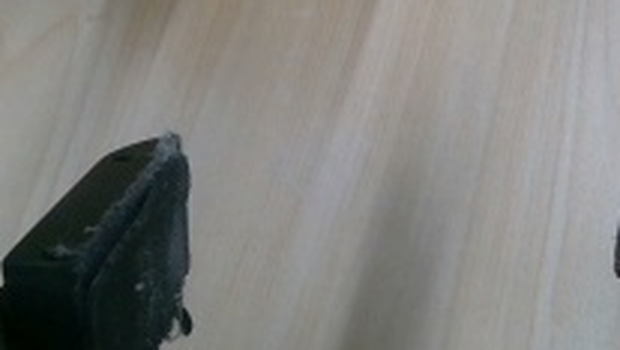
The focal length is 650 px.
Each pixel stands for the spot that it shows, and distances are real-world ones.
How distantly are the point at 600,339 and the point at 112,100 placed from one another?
15.3 cm

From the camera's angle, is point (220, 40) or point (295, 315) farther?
point (220, 40)

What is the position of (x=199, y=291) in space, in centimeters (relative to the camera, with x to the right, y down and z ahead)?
(-2.9, 3.1, 17.9)

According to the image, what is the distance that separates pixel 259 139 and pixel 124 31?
0.06m

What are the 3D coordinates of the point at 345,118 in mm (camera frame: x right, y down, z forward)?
(11, -17, 190)

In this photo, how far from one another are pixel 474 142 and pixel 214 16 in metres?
0.09

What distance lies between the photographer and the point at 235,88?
19.4 cm

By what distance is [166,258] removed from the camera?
0.305 feet

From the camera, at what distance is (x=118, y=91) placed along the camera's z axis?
0.640ft

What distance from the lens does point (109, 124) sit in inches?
7.58

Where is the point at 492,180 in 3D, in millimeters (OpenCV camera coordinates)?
(52, 2, 183)

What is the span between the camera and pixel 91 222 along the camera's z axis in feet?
0.25

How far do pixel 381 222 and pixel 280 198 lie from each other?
0.03 metres

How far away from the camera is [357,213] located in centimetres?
18.2

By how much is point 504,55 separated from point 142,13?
11.2cm

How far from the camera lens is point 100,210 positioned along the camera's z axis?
78 mm

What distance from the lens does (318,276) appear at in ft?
0.59

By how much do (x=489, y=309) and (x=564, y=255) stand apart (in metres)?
0.03

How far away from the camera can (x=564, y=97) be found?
0.620ft
